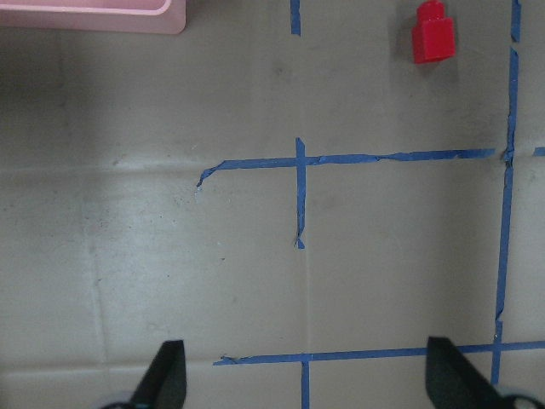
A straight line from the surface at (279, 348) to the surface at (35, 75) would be 16.4 in long.
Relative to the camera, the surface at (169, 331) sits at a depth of 18.9 in.
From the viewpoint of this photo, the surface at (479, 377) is 4.5 in away.
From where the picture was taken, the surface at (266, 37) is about 16.6 in away.
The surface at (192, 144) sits 17.4 in from the camera.
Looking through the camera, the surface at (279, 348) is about 19.2 in away.
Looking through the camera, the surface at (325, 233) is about 18.2 in away.
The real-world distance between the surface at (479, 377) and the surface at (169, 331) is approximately 16.7 in.
